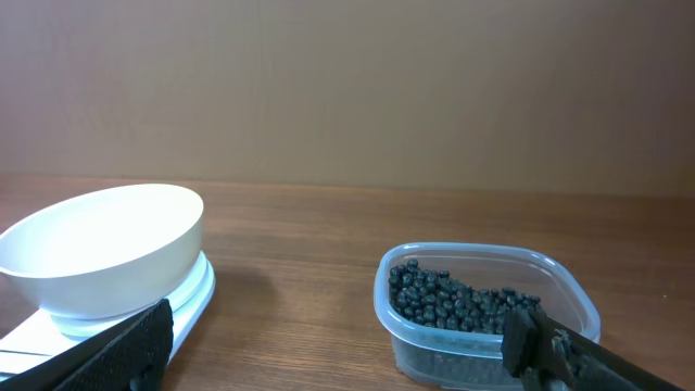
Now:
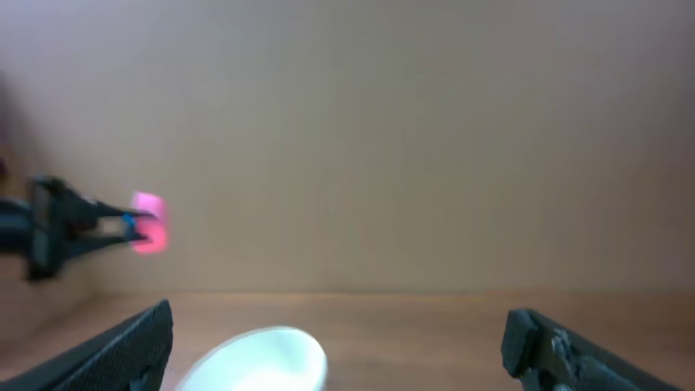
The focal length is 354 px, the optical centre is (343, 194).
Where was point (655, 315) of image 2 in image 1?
[528, 209]
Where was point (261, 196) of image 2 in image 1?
[152, 57]
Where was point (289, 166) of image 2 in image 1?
[189, 22]
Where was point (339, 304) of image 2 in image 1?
[236, 190]
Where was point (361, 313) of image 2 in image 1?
[259, 198]
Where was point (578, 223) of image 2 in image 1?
[481, 121]
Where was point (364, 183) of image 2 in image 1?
[276, 53]
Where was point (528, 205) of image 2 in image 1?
[440, 98]
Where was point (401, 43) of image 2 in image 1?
out of view
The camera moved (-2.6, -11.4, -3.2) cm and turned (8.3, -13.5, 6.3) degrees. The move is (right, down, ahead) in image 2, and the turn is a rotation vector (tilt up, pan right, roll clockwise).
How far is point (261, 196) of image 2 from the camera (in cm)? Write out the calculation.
Match in image 1: (152, 57)
Lens distortion: small
Corrected for the turn = (152, 57) rotated by (-8.3, 13.5, -6.3) degrees = (245, 137)
Shift in y = 137 - 196 = -59 px
Pixels from centre = 137 - 194 = -57 px
Depth = (focal length * move down - pixels from centre * move ahead) / shift = (354 * (-11.4) - (-57) * (-3.2)) / (-59) = (-4035.6 - 182.4) / (-59) = -4218 / (-59) = 71.5 cm
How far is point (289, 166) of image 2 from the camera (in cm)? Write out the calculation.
Match in image 1: (189, 22)
Lens distortion: small
Corrected for the turn = (189, 22) rotated by (-8.3, 13.5, -6.3) degrees = (273, 102)
Shift in y = 102 - 166 = -64 px
Pixels from centre = 102 - 194 = -92 px
Depth = (focal length * move down - pixels from centre * move ahead) / shift = (354 * (-11.4) - (-92) * (-3.2)) / (-64) = (-4035.6 - 294.4) / (-64) = -4330 / (-64) = 67.7 cm
